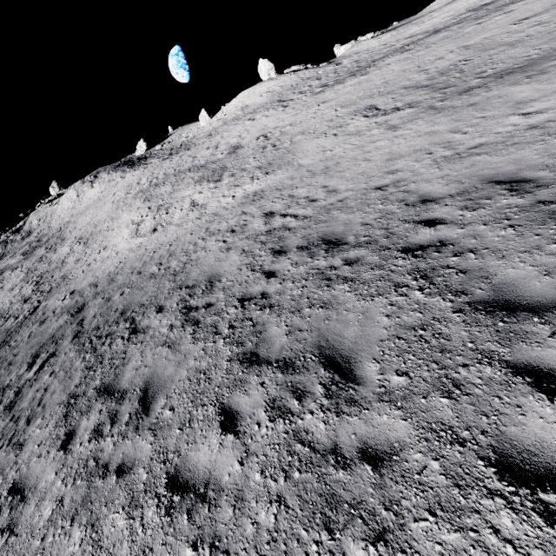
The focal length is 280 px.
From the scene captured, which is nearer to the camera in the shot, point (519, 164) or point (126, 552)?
point (126, 552)

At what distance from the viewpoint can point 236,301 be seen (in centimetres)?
741

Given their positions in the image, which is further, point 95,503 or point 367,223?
point 367,223

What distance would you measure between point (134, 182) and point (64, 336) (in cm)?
3534

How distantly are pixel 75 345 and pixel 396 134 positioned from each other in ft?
50.5

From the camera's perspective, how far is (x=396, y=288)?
5109 mm

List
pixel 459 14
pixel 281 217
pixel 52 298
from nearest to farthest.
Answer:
pixel 281 217, pixel 52 298, pixel 459 14

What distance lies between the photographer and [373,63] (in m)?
25.8

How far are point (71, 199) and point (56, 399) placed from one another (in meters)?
53.7

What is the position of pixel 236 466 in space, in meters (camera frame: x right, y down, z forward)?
(-0.56, 2.56, 3.79)

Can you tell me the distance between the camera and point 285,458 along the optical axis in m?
3.57

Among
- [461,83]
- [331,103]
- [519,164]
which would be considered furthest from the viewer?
[331,103]

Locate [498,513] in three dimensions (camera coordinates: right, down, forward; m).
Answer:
(1.90, 2.03, 2.39)

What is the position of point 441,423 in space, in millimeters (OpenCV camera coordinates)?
(1829, 1626, 3105)

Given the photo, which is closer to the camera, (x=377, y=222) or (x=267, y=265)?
(x=377, y=222)

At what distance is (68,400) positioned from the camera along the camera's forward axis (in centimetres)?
715

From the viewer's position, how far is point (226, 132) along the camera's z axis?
35500 mm

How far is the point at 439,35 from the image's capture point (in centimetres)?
2205

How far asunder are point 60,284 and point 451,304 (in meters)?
23.2

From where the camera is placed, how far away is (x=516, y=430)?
2.77m

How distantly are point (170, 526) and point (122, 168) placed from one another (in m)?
59.1

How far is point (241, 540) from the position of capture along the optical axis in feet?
10.1

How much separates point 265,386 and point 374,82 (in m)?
23.5
